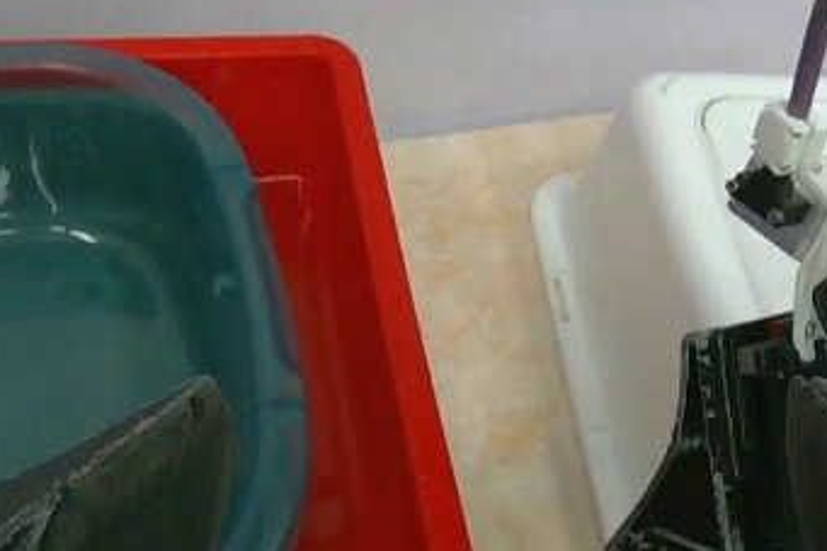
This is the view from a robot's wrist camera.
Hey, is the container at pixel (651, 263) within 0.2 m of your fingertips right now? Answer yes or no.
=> No
